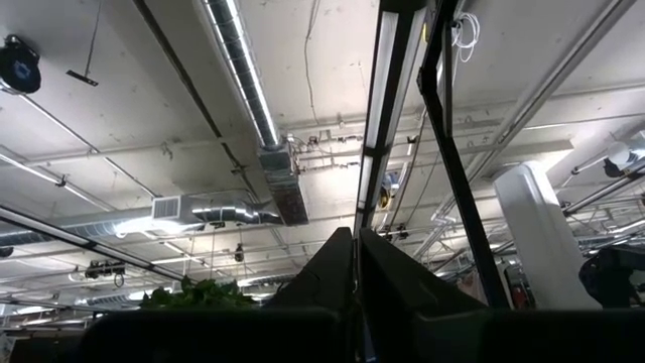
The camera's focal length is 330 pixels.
What margin of depth does pixel <536, 136> have over pixel <330, 69>?
Answer:
1.04 metres
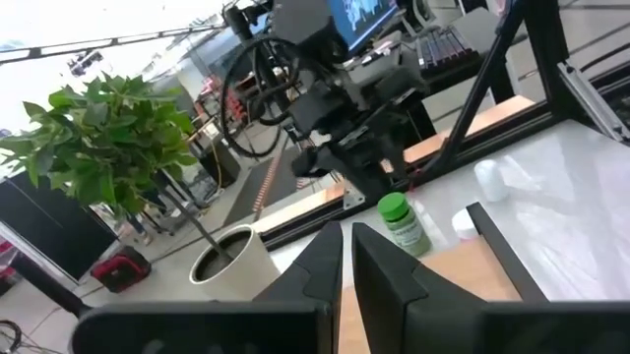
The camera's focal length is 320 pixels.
What margin of depth does pixel <394, 17> have over pixel <46, 143>?
Answer:
0.83 metres
